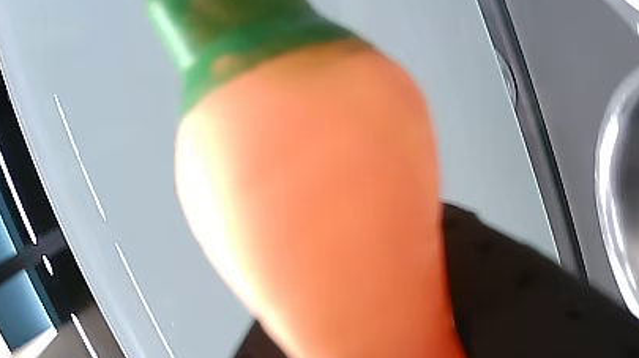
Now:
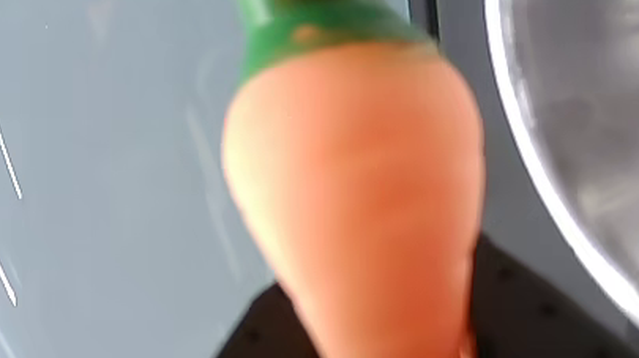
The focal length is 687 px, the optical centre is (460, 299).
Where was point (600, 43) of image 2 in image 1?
out of view
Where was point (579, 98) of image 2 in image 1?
out of view
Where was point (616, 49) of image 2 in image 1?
out of view
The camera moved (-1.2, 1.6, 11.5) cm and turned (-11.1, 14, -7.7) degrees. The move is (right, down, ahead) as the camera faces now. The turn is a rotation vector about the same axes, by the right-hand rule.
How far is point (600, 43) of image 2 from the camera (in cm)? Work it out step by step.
Same point in image 1: out of view, so can't triangulate
Estimated depth ≈ 26.6 cm
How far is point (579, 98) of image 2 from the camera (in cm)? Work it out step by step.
Same point in image 1: out of view, so can't triangulate
Estimated depth ≈ 27.0 cm
